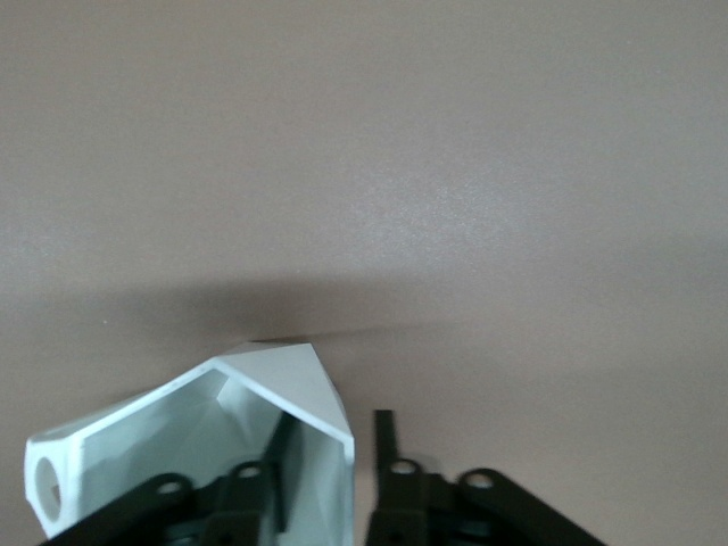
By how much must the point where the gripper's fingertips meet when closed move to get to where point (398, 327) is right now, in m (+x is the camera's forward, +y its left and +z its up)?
(0.050, -0.026, 0.034)

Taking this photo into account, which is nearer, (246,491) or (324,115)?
(246,491)

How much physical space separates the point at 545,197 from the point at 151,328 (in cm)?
20.1

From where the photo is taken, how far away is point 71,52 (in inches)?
8.11

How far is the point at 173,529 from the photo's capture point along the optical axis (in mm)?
103

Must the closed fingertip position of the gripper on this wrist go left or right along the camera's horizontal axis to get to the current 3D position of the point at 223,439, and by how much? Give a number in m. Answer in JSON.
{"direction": "left", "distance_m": 0.056}

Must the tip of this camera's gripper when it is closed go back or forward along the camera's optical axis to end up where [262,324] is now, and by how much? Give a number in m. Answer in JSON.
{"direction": "forward", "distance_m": 0.049}

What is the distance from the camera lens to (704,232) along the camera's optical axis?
21.6 centimetres

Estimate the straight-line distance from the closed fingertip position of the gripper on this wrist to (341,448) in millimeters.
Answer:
27

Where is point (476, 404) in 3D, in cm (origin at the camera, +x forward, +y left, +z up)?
(21.6, -5.4, -6.4)

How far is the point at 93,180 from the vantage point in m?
0.208

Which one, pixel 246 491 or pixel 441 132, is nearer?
pixel 246 491

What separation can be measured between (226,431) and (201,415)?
0.016 metres

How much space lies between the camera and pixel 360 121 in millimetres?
211

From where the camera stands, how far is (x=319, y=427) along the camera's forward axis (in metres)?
0.129

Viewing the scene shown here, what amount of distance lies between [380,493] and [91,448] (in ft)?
0.287

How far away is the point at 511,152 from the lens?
0.212m

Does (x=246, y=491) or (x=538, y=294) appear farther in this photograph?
(x=538, y=294)

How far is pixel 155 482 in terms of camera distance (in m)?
0.109

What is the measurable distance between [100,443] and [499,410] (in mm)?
170

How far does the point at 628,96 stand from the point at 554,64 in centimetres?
4.0

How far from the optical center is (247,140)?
8.25 inches

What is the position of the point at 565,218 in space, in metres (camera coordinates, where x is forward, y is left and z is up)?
(0.214, -0.097, 0.027)

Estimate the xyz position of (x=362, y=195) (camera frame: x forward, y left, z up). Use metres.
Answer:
(0.212, 0.002, 0.038)

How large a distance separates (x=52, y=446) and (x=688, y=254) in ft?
0.896
